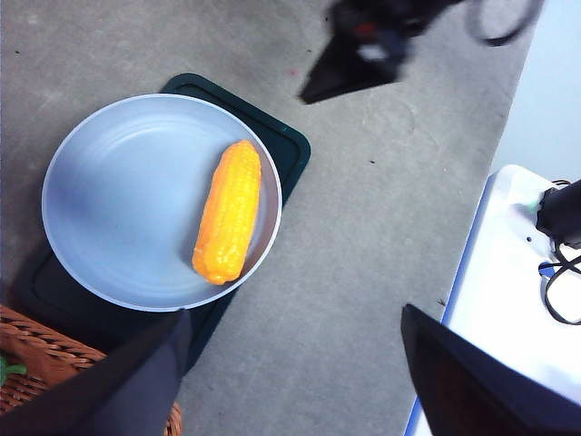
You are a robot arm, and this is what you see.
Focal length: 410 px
> will need to grip the corn, how wide is it
In centimeters, please. Reply in plain English.
It's about 4.8 cm across.
> What size is the corn along its longest edge? In centimeters, please. Reply in plain English.
Roughly 13.9 cm at its longest.
